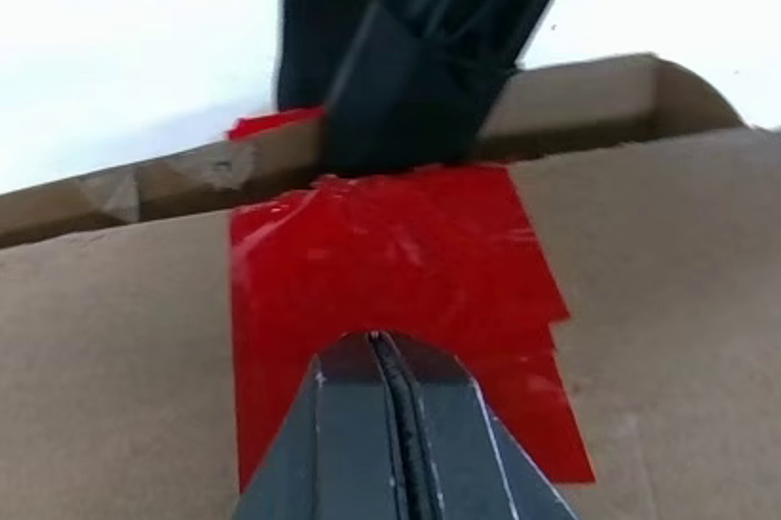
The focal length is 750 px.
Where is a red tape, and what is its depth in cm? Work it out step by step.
Position in the image: (426, 255)
Opposite edges: (234, 337), (555, 322)
Size in the image = sqrt((555 - 234)**2 + (337 - 322)**2) = 321 px
Physical size ~ 4.8 cm
Distance from the camera = focal length * physical size / size in the image = 750 * 4.8 / 321 = 11.2 cm
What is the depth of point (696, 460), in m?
0.096
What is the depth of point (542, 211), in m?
0.124
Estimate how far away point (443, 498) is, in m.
0.063
